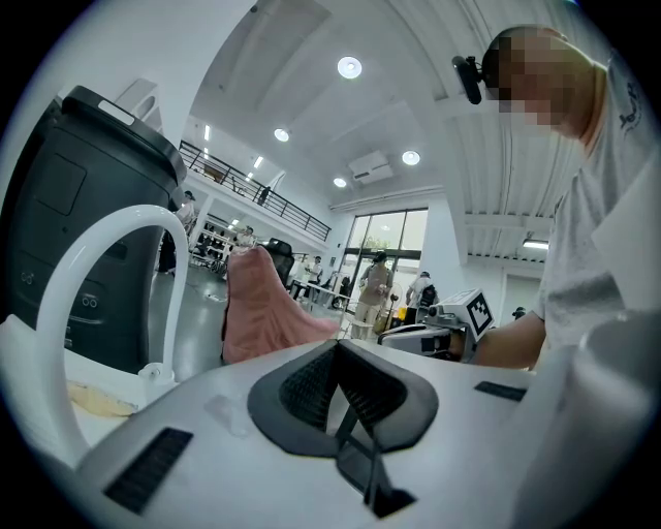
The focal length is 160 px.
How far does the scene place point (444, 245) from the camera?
3783 millimetres

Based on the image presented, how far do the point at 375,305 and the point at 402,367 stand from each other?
7.512 feet

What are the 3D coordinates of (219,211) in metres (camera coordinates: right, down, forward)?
(-3.923, -1.822, 4.563)

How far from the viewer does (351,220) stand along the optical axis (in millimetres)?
6805

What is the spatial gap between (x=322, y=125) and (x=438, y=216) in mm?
4406

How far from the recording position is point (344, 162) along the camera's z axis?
498.6 cm

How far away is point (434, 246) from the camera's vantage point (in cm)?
398.0

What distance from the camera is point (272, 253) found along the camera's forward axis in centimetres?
181.4

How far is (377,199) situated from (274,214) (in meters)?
3.85

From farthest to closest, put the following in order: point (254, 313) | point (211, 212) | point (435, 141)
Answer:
point (211, 212) → point (435, 141) → point (254, 313)

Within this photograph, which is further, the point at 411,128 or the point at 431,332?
the point at 411,128

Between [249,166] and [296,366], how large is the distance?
667.3cm

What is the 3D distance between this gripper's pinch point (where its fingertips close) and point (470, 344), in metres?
0.21

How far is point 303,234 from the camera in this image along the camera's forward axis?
245.04 inches

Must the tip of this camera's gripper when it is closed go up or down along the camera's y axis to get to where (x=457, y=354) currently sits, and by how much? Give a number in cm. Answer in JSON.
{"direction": "down", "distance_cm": 8.8}

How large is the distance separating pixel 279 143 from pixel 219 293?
514.3 centimetres

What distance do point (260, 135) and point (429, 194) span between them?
5884mm

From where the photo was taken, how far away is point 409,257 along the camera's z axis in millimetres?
4711

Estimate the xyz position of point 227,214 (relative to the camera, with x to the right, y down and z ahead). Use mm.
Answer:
(-3695, -1741, 4752)

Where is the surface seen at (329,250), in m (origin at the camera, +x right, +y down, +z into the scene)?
(-0.144, -0.607, 7.033)

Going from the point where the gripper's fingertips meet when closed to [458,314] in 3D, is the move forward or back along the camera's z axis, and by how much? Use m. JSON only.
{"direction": "forward", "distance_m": 0.094}

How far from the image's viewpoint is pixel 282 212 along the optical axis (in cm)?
558.6

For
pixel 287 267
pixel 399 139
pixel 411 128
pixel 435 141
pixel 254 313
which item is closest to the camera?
pixel 254 313

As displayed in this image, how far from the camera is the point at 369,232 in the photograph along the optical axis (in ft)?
20.23

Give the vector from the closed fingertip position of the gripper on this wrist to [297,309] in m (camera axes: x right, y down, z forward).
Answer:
(-0.177, 0.166, 0.617)

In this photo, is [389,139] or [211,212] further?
[211,212]
